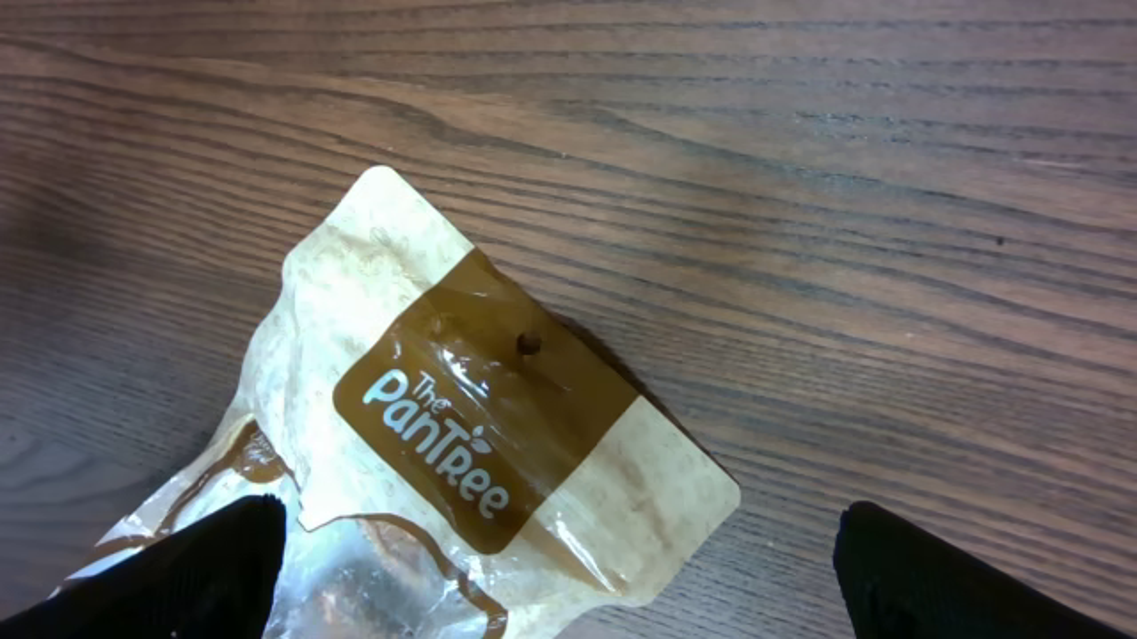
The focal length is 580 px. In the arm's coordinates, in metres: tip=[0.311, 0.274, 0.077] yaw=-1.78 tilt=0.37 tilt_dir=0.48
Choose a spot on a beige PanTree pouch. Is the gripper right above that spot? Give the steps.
Beige PanTree pouch: pixel (503, 497)
Spot straight below the gripper: (629, 394)
Gap right in the picture: about -0.034 m
Gap up in the picture: about -0.029 m
Picture right, in the arm's axes = (cos(yaw), sin(yaw)) = (cos(-1.78), sin(-1.78)) = (-0.208, -0.978)
Picture up, in the arm's axes = (-sin(yaw), cos(yaw)) = (0.978, -0.208)
Move = gap right * picture right + gap up * picture up = -0.034 * (-0.208, -0.978) + (-0.029) * (0.978, -0.208) = (-0.021, 0.039) m
Goal = tip + move = (0.311, 0.274) + (-0.021, 0.039) = (0.290, 0.313) m
Length of the move = sqrt((-0.021)^2 + 0.039^2) = 0.044 m
Lined up (within 0.02 m)? 0.044 >= 0.02, so no
